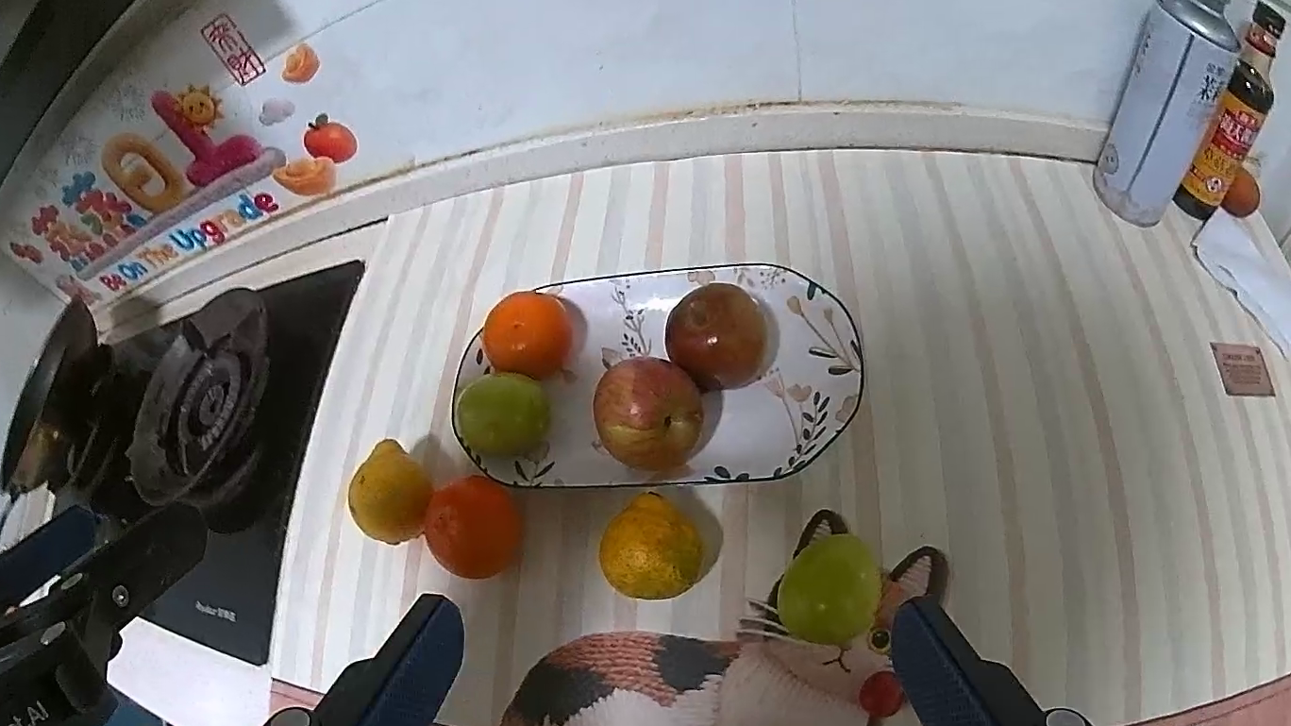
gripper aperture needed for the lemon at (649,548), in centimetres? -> 5.5 centimetres
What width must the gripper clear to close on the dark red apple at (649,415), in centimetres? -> 6.2 centimetres
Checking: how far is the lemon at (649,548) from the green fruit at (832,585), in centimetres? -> 9.6 centimetres
